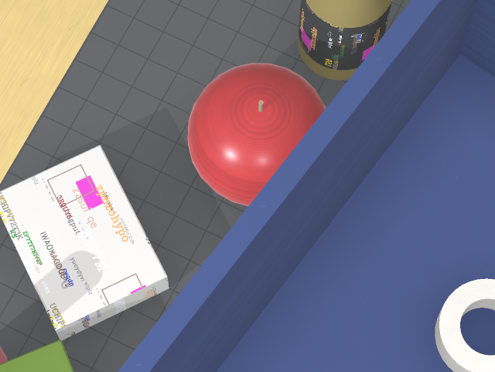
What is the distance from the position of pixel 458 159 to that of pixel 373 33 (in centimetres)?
9.3

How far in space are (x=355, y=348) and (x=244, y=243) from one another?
17.9 centimetres

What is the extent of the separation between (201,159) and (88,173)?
0.069m

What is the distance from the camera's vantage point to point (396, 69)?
2.493 feet

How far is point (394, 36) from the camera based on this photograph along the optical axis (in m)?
0.741

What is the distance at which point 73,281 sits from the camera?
847 mm

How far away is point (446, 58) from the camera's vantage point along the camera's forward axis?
885mm

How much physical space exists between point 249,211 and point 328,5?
0.173m

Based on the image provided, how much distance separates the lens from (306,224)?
814 millimetres

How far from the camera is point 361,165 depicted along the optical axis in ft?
2.801

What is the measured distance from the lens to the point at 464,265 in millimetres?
878

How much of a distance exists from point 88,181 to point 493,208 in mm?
233

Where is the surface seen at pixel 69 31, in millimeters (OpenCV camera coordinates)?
(-191, -165, 1644)

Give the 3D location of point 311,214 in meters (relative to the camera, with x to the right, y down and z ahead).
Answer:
(0.033, 0.015, 0.807)

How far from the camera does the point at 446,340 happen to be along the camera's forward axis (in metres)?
0.843

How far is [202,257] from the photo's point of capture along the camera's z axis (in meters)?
0.881

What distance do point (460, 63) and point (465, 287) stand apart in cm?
14.5

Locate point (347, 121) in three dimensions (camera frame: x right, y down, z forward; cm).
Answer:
(4.8, -3.1, 73.1)
